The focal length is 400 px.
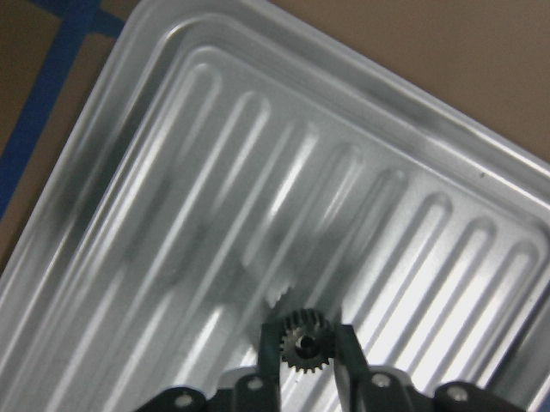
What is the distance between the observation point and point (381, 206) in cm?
15.4

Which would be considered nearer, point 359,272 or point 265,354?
point 265,354

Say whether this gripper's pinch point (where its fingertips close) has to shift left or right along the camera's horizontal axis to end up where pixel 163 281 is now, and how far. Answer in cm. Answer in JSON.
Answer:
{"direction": "left", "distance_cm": 5.5}

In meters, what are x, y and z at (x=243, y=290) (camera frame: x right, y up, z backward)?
(-0.013, -0.033, -0.156)

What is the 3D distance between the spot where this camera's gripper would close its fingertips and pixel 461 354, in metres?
0.063

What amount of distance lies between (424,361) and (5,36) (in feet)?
0.666

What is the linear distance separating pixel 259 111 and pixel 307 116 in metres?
0.018

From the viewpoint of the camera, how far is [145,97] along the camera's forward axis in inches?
5.78

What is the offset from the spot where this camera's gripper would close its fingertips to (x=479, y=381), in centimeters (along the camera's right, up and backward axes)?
(7.1, -1.4, -0.2)

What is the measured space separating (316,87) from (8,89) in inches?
4.51

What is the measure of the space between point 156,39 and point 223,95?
0.030 meters

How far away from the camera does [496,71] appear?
0.497 feet

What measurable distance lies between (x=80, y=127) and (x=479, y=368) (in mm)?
178

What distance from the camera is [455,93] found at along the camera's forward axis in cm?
15.2

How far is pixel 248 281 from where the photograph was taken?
15.6cm

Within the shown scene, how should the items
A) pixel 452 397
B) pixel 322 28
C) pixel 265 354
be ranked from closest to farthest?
pixel 452 397 < pixel 265 354 < pixel 322 28

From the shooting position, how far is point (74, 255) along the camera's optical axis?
0.153 metres

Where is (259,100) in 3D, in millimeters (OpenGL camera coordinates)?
(-6, 39, -149)

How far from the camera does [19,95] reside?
148 millimetres

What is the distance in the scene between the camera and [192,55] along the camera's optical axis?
0.146 m

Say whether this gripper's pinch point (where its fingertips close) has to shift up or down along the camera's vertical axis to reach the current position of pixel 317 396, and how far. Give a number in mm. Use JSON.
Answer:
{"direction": "down", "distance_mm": 19}

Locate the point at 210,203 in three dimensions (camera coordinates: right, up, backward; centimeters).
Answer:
(-2.5, 0.1, -15.2)

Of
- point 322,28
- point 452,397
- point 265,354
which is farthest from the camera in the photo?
point 322,28

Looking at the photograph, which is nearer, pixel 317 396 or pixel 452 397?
pixel 452 397

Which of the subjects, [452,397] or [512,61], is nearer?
[452,397]

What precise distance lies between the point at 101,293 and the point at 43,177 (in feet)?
0.163

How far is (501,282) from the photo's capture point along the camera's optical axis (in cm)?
15.9
